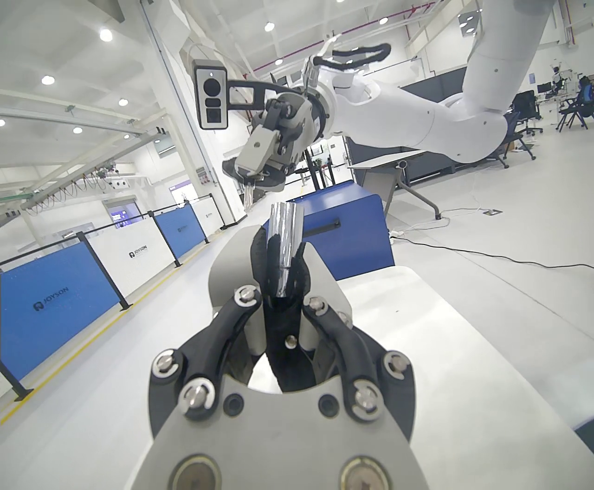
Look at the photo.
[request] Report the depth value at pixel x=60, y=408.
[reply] 1477 mm.
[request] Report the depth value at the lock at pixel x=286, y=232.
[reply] 124 mm.
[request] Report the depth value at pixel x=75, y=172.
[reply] 4968 mm.
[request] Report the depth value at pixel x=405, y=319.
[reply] 457 mm.
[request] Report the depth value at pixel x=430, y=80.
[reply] 3283 mm.
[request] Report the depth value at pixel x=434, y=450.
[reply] 243 mm.
